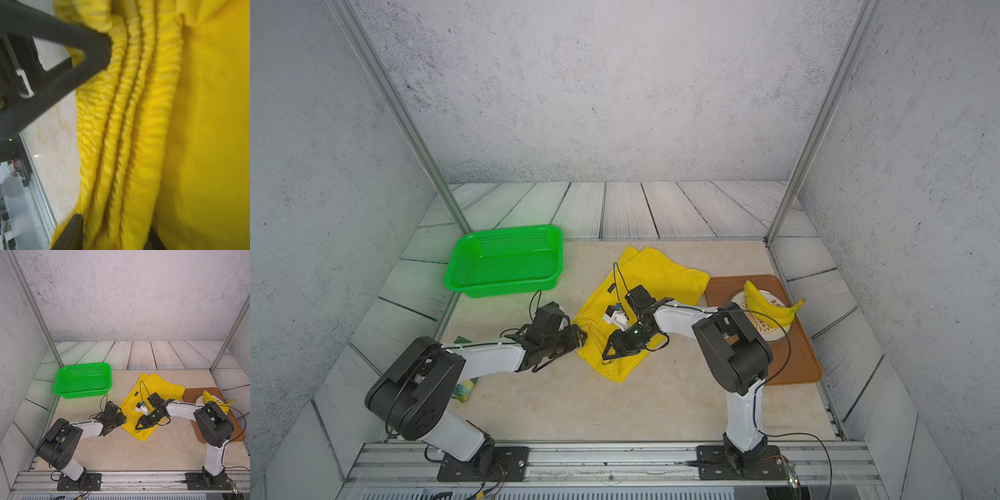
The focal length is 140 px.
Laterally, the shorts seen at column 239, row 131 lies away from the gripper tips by 0.052 metres to the right.
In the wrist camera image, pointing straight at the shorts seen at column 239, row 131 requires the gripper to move up.
